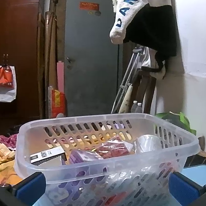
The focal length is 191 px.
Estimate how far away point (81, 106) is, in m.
2.638
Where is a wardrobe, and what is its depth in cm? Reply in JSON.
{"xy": [10, 39], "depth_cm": 184.4}
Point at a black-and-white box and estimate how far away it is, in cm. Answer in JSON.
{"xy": [46, 155], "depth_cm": 28.2}
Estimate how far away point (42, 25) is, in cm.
205.9
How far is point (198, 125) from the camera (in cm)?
106.4
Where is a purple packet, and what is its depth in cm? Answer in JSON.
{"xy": [81, 156], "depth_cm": 25.8}
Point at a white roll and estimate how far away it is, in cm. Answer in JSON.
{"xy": [147, 143], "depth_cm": 31.0}
